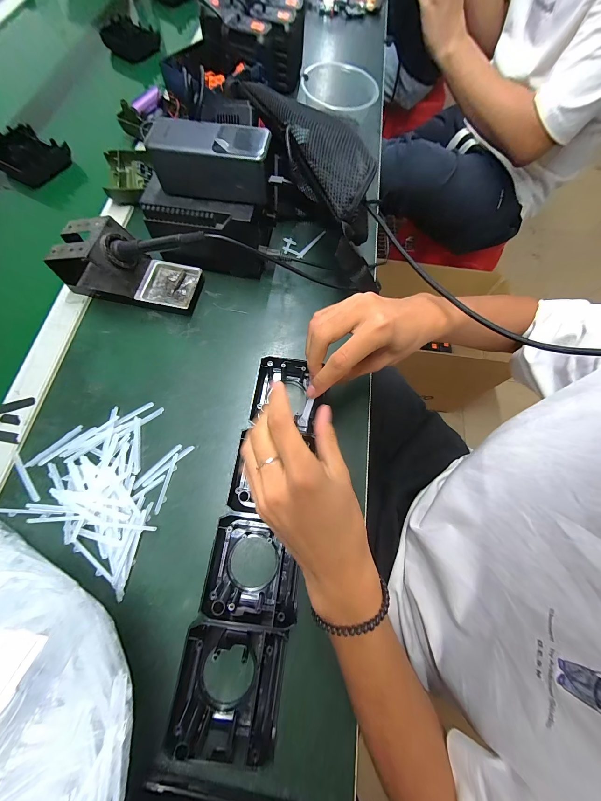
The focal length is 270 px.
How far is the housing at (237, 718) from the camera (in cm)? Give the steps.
Edges: (236, 627), (216, 762)
Physical size ≈ 12.0 cm
Size in pixels = √((236 − 216)² + (762 − 627)²) = 136 px
Distance = focal length × physical size ÷ size in pixels = 270 × 12.0 ÷ 136 = 23.8 cm
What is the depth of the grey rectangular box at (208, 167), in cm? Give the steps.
Edges: (147, 150), (271, 164)
Physical size ≈ 14.0 cm
Size in pixels = √((271 − 147)² + (164 − 150)²) = 125 px
Distance = focal length × physical size ÷ size in pixels = 270 × 14.0 ÷ 125 = 30.2 cm
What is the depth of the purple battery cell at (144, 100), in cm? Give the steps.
Edges: (136, 111), (160, 91)
Physical size ≈ 5.3 cm
Size in pixels = √((160 − 136)² + (111 − 91)²) = 31 px
Distance = focal length × physical size ÷ size in pixels = 270 × 5.3 ÷ 31 = 46.2 cm
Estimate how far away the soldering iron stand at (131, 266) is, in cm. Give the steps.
Edges: (54, 244), (194, 307)
Physical size ≈ 20.0 cm
Size in pixels = √((194 − 54)² + (307 − 244)²) = 154 px
Distance = focal length × physical size ÷ size in pixels = 270 × 20.0 ÷ 154 = 35.1 cm
